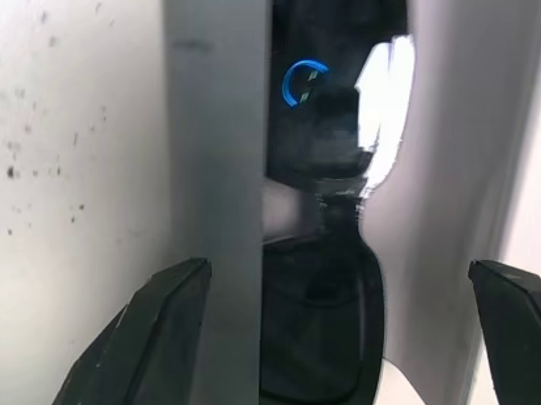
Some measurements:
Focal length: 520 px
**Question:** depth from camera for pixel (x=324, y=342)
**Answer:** Roughly 152 millimeters.

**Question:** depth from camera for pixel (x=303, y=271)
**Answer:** Roughly 145 millimeters.

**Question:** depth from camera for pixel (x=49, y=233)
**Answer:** Roughly 144 millimeters.

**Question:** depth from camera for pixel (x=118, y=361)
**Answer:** Roughly 83 millimeters.

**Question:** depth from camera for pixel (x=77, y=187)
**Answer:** Roughly 143 millimeters.

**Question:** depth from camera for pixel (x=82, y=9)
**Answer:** Roughly 129 millimeters.

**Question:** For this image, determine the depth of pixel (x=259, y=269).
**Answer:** Roughly 141 millimeters.

